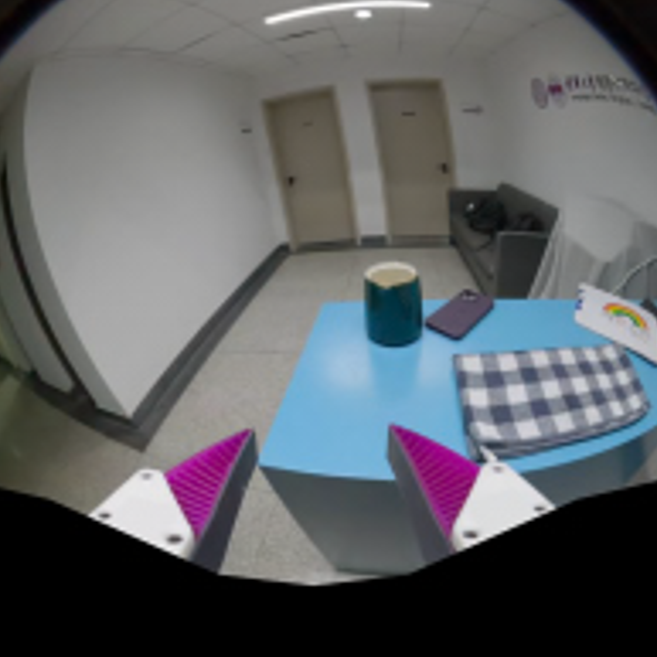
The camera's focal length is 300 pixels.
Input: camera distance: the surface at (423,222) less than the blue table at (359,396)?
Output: nope
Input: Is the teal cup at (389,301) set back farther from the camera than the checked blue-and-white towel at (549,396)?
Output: yep
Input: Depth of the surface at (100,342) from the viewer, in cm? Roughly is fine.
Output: around 133 cm
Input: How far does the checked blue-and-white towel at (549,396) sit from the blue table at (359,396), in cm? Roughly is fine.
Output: around 29 cm
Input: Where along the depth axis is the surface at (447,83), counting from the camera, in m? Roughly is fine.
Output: around 2.40 m
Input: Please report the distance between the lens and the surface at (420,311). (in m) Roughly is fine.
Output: around 0.50 m
